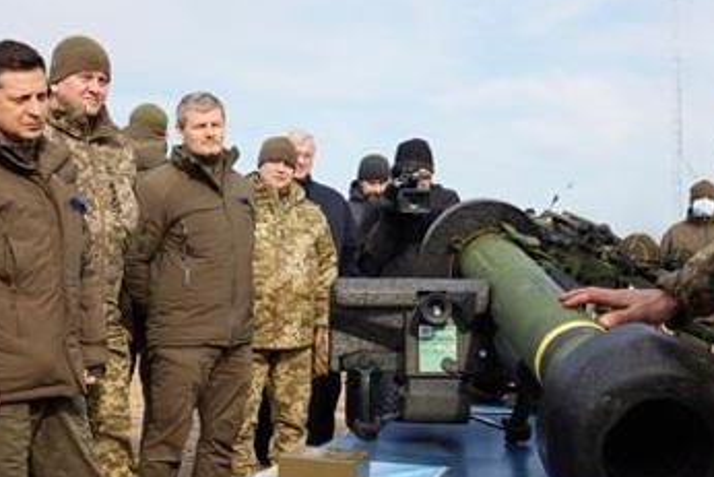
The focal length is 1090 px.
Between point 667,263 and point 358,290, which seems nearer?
point 358,290

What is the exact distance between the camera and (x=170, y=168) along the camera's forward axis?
18.8 ft

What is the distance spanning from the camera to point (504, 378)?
4.03 meters

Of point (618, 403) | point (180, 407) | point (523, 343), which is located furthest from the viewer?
point (180, 407)

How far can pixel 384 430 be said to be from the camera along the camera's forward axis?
13.9ft

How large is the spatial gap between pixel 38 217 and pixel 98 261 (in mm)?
843

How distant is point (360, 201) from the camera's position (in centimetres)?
891

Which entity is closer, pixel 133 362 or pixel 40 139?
pixel 40 139

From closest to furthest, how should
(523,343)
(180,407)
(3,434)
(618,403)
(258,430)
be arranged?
(618,403)
(523,343)
(3,434)
(180,407)
(258,430)

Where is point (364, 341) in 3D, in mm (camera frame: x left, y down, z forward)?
(-24, 387, 4068)

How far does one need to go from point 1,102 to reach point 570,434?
2.65 metres

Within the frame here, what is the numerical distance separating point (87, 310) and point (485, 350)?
1650mm

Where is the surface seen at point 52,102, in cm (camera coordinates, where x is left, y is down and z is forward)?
(145, -65, 515)

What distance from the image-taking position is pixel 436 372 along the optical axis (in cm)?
388

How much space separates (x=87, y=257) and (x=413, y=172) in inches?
84.5

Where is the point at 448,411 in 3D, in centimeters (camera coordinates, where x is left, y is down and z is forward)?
(-33, 63, 393)

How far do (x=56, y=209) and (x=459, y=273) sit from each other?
159cm

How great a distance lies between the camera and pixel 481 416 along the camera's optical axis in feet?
15.2

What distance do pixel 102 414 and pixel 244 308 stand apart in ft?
3.42

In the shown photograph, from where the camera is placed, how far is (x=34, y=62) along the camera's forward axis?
4.06 meters

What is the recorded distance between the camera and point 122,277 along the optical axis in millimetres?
5471

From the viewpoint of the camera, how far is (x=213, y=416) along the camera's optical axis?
5.83m

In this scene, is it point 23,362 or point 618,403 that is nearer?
point 618,403
